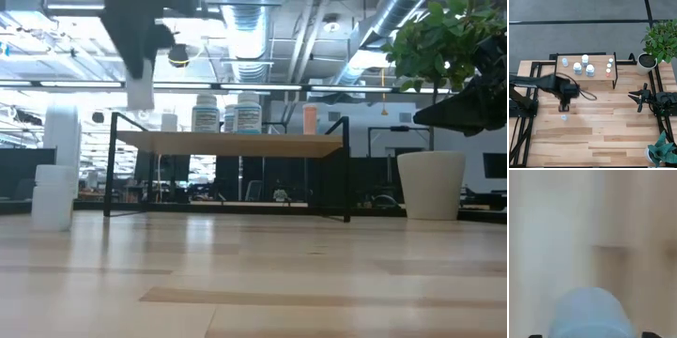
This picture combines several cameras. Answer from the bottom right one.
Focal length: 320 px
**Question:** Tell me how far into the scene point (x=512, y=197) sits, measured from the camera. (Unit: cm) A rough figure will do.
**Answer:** 30 cm

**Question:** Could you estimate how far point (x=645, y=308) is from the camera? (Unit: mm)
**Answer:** 301 mm

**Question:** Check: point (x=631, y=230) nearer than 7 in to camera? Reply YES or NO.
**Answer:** NO

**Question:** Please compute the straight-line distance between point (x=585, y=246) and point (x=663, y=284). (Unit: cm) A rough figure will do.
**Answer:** 8 cm

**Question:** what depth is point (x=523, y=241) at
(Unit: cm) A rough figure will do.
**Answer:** 30 cm

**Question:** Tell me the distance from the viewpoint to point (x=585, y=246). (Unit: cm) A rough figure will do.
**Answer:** 30 cm

